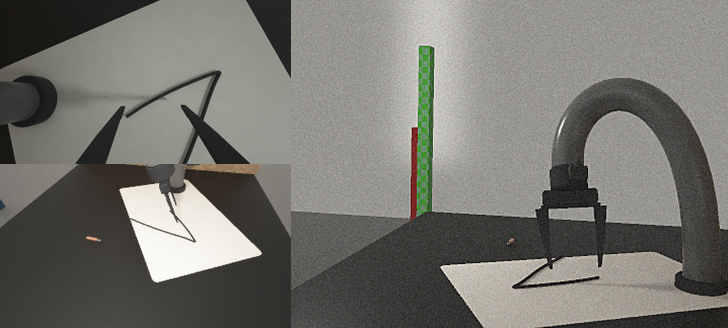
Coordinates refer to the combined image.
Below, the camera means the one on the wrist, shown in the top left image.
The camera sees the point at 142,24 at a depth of 199 mm.
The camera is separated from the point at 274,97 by 168 mm.
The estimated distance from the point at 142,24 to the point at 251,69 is 200 mm.
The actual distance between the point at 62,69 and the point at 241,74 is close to 320 mm.
